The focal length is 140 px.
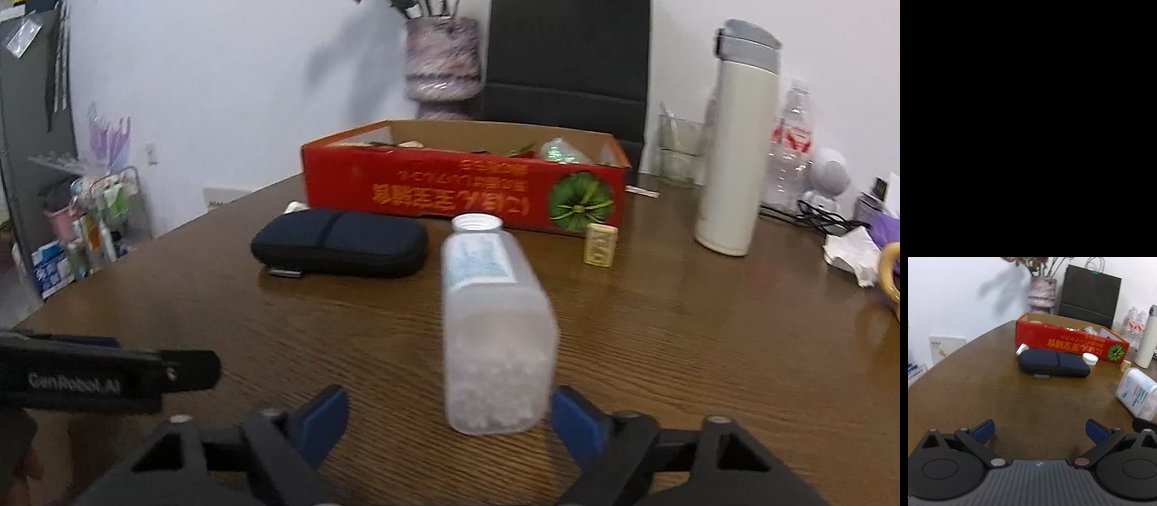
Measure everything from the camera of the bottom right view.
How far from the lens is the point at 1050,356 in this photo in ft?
0.881

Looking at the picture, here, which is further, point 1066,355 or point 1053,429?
point 1066,355

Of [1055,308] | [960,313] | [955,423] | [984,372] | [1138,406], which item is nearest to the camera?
[955,423]

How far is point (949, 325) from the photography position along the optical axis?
845 millimetres

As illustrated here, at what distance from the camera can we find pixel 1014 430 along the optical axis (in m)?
0.162

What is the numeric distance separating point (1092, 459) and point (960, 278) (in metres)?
1.042

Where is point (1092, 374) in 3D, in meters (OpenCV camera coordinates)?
(0.133, -0.017, 0.297)

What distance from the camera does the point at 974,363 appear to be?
11.19 inches

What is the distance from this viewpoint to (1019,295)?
671 mm

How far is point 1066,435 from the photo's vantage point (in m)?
0.161

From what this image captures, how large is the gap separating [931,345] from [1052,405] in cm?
122.0

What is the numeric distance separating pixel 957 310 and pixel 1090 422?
100.0 centimetres

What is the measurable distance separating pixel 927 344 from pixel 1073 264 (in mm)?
1224

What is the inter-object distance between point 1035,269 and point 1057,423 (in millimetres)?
619

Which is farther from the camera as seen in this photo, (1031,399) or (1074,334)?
(1074,334)

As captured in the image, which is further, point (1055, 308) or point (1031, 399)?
point (1055, 308)

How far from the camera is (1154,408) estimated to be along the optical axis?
0.506 feet

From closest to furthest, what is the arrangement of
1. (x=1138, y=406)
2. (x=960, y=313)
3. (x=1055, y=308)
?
1. (x=1138, y=406)
2. (x=1055, y=308)
3. (x=960, y=313)

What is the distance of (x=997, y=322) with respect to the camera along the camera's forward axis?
779 mm

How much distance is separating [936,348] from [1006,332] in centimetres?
84.7

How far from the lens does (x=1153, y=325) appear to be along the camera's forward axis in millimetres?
316

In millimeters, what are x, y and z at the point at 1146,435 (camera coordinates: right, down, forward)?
(75, 35, 67)

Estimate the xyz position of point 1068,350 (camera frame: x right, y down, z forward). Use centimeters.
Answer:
(9.6, -8.4, 36.9)
